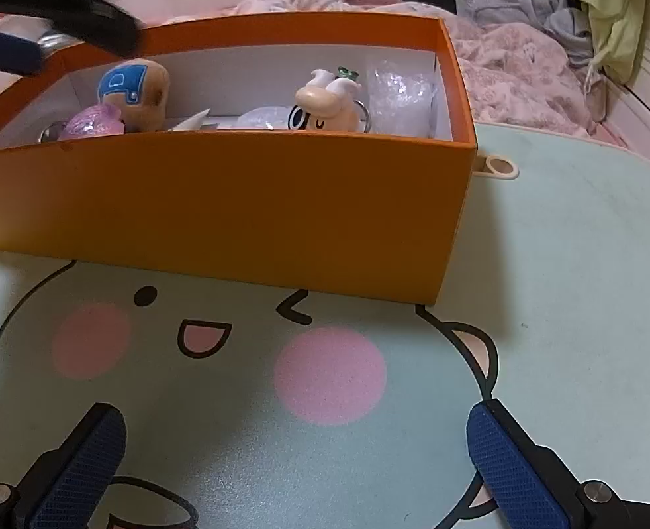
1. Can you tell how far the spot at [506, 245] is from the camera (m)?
0.163 metres, roughly.
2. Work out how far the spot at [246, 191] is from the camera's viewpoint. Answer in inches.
The depth is 4.5 inches.
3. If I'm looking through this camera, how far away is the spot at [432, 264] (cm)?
12.7 centimetres from the camera.
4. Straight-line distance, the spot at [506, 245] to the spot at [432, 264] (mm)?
57 millimetres
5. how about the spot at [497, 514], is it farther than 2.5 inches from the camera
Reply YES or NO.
YES
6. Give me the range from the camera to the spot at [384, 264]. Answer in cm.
Looks like 13.0 centimetres.
